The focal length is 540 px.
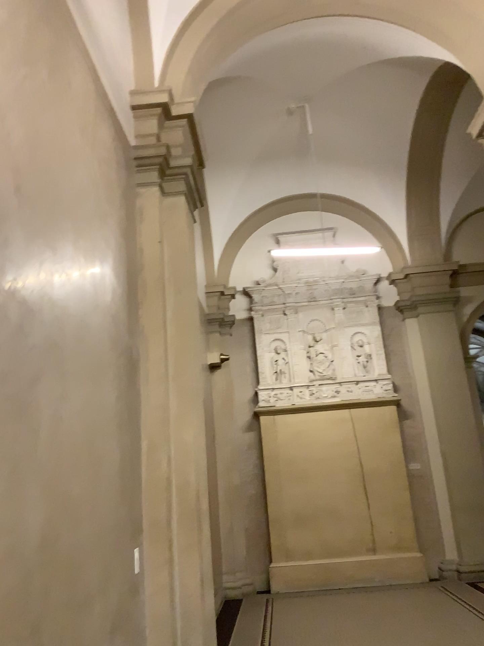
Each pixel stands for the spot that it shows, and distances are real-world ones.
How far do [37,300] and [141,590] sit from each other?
6.78ft

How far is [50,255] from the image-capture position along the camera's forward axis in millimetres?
2436

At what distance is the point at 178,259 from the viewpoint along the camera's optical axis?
4355 mm

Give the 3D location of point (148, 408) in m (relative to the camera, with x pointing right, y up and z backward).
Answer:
(-0.67, -0.63, -3.85)

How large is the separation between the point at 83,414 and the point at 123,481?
0.89m

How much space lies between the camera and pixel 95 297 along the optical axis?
3057mm

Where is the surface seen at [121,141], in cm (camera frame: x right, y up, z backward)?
(-93, 137, -409)

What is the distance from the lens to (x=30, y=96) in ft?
7.69

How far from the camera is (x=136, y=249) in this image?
4.15 meters

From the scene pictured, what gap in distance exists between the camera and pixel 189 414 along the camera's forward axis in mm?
4008

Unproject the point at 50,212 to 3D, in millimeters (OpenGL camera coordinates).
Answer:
(-884, 501, -2471)

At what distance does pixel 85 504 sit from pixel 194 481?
144 cm

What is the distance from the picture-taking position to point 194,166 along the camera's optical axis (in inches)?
183

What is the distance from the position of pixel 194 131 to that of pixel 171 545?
335 centimetres

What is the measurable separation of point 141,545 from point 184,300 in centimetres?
181

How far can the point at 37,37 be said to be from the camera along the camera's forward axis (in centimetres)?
249

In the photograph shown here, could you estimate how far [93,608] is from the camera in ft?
8.42

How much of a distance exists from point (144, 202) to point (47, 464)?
2.62 m
